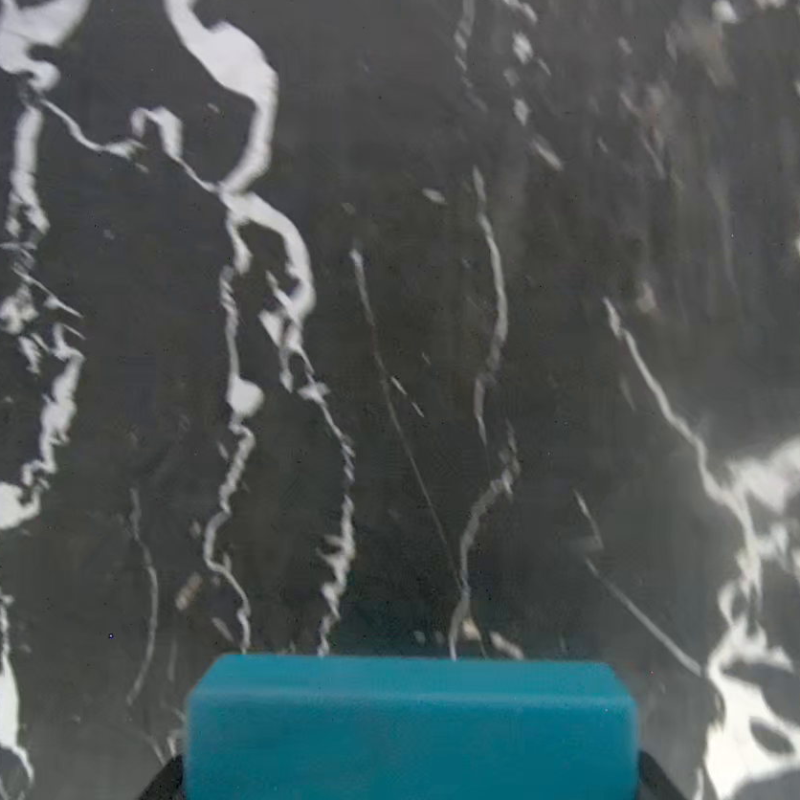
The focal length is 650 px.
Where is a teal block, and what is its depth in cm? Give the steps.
Position in the image: (403, 792)
Edge pixels: (186, 789), (634, 798)
Size in the image = sqrt((634 - 186)**2 + (798 - 789)**2) = 448 px
Real size ~ 5.7 cm
Distance = focal length * real size / size in the image = 650 * 5.7 / 448 = 8.3 cm
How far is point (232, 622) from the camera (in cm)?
13.2
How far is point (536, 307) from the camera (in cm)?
13.4
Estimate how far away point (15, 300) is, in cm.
13.9
